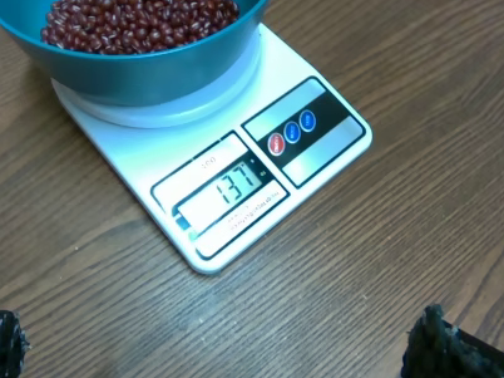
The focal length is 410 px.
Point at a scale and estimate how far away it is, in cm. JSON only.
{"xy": [222, 156], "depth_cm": 25.4}
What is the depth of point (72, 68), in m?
0.194
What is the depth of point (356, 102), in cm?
30.2
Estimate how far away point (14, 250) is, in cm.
24.6
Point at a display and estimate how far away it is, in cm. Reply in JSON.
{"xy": [236, 183], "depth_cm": 25.0}
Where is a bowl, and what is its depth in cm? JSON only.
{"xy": [124, 81], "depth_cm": 20.0}
